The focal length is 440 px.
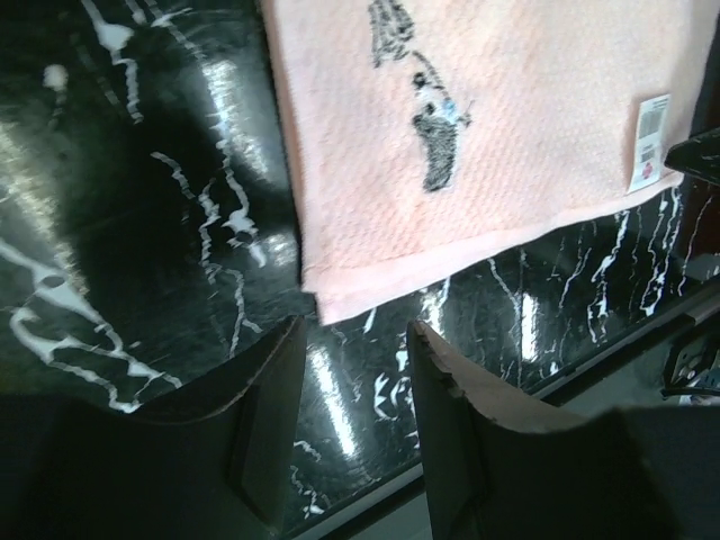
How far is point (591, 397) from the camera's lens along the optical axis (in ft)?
1.20

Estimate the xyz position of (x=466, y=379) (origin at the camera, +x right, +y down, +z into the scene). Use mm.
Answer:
(22, 22, 91)

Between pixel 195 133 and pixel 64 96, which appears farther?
pixel 195 133

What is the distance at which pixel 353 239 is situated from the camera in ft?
0.63

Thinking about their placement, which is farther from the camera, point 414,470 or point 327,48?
point 414,470

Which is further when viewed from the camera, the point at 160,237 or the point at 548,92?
the point at 548,92

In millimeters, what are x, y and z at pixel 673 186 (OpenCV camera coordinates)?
(201, -57, 280)

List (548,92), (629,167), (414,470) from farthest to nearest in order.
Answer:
(414,470) → (629,167) → (548,92)

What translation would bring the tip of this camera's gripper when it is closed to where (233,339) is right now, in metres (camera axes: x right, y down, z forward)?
(-0.054, 0.009, 0.041)

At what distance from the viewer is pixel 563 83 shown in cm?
20.8

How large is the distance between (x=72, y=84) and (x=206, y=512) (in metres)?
0.13

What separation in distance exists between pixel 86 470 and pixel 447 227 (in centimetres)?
19.1

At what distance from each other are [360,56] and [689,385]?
0.46 meters

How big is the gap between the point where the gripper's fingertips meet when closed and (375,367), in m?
0.09

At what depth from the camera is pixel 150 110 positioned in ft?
0.46

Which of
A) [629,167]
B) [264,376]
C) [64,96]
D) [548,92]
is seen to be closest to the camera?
[264,376]

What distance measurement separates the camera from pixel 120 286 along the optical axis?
16.0cm

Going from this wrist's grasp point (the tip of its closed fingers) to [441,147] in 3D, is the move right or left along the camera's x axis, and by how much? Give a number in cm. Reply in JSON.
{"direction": "right", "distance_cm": 3.7}

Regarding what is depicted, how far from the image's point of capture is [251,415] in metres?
0.08

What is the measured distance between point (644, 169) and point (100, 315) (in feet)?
0.94

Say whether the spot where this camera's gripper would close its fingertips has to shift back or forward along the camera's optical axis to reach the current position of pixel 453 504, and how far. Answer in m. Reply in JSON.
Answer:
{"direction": "back", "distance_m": 0.071}

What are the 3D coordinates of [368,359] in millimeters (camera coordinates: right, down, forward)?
(4, 45, 232)

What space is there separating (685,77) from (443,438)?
271 mm

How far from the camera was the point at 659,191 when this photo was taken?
0.27 meters

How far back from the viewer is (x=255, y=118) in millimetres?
157

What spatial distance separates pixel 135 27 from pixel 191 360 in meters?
0.12

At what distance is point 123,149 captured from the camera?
0.14 metres
